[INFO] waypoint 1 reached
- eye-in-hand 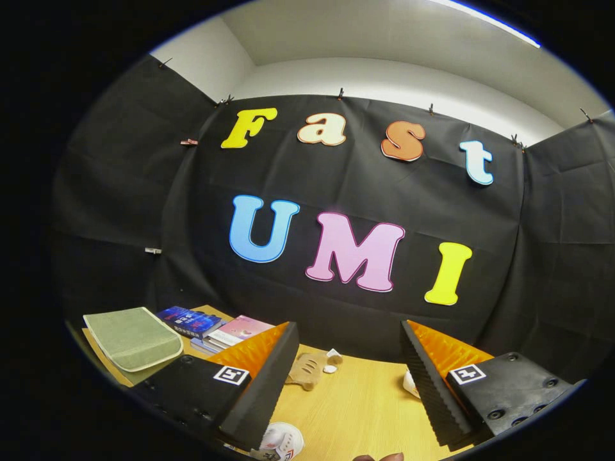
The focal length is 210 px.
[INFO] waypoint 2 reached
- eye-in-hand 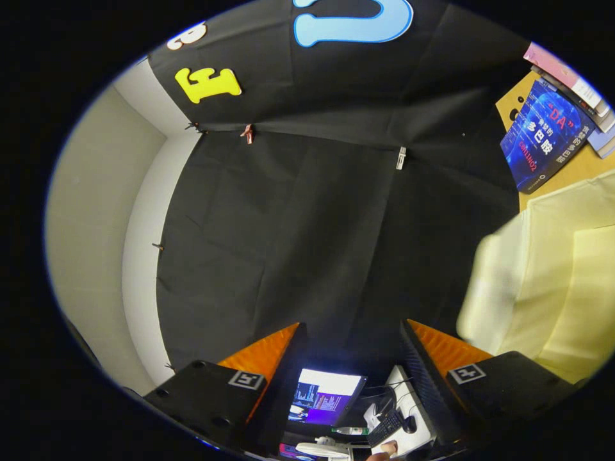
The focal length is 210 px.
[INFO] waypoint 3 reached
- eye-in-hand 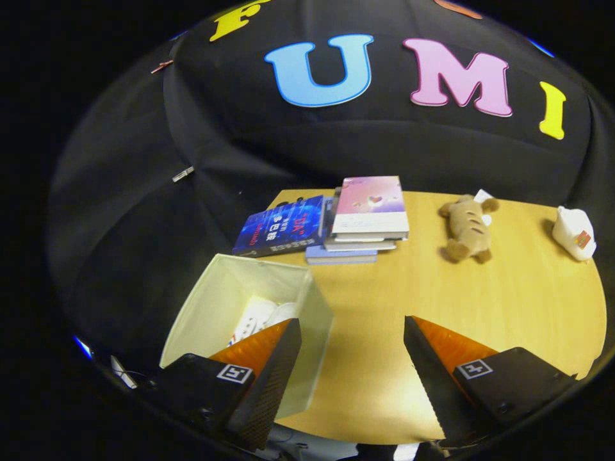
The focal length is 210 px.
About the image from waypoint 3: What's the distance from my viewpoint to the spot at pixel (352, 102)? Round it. 20 in
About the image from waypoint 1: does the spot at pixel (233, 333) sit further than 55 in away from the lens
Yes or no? no
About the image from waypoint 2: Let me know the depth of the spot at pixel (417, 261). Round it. 26 in
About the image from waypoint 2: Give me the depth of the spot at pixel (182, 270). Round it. 36 in
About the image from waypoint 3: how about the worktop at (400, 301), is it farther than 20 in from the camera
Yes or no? no
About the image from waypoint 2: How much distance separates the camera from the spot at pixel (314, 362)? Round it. 27 in
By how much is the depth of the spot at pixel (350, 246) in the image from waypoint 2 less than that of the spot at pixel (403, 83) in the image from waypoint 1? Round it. 6 in
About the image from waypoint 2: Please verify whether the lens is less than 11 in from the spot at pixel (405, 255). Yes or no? no
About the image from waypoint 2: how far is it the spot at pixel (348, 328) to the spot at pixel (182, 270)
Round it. 33 in
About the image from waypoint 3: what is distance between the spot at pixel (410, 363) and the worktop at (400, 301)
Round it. 6 in
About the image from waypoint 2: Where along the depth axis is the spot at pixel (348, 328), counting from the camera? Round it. 27 in
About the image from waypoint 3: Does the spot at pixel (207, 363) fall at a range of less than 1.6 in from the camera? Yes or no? no
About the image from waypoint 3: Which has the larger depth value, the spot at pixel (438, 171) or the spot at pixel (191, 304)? the spot at pixel (438, 171)
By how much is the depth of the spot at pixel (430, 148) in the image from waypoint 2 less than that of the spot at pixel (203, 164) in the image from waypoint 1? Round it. 17 in
